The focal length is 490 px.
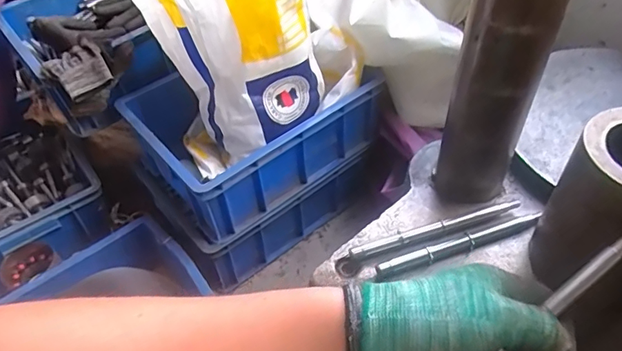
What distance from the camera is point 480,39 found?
354 mm

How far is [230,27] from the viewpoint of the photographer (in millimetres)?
702

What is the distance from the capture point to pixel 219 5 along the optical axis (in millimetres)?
673

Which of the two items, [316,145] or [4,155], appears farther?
[4,155]

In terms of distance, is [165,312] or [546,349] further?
[165,312]

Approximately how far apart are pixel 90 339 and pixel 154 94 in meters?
0.674

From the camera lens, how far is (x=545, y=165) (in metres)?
0.467

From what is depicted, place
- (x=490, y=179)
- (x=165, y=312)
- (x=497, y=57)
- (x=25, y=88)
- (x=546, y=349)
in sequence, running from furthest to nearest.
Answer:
(x=25, y=88), (x=490, y=179), (x=497, y=57), (x=165, y=312), (x=546, y=349)

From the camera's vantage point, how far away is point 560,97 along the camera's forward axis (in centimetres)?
53.6

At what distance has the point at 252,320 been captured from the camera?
0.941 feet

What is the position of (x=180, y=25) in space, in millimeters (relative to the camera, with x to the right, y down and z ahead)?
(-196, -225, 730)

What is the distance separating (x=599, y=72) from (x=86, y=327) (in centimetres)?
57.3

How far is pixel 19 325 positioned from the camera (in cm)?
28.5

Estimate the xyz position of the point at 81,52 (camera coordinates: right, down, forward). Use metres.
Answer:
(-0.361, -0.192, 0.765)

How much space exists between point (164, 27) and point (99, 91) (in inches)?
5.84

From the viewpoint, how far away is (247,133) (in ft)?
2.705

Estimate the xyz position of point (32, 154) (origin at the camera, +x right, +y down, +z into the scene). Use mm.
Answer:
(-586, -44, 1023)

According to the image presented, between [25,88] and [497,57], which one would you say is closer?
[497,57]

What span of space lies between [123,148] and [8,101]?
0.269 metres

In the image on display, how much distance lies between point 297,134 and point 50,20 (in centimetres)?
48.7

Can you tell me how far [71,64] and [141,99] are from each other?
14.5 cm

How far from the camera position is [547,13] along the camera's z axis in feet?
1.068

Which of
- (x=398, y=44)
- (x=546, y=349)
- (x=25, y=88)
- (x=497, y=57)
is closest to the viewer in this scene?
(x=546, y=349)
